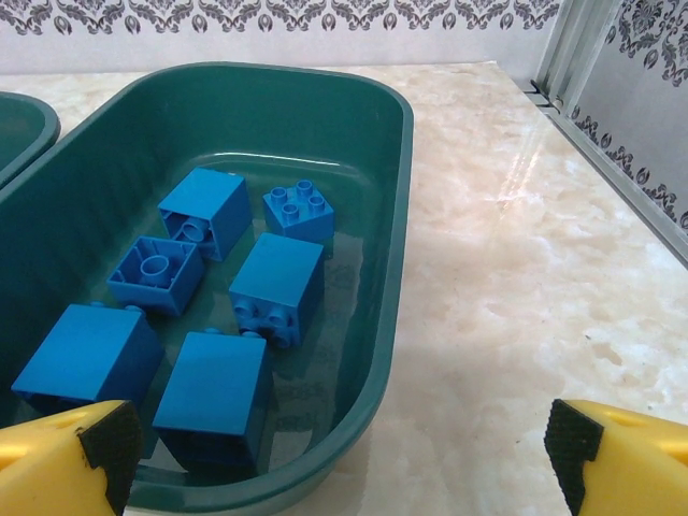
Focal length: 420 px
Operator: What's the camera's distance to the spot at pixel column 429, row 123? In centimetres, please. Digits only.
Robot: 35.6
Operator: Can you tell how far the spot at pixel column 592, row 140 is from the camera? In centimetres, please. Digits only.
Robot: 43.2
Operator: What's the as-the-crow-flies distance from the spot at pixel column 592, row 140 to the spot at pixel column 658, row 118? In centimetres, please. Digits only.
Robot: 7.8
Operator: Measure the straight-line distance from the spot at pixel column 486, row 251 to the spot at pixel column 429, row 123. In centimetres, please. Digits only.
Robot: 15.2
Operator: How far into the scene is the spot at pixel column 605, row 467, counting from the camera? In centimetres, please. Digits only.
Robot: 7.5
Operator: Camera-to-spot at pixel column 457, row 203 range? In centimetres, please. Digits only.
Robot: 28.2
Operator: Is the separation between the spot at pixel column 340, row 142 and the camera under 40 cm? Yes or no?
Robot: Yes.
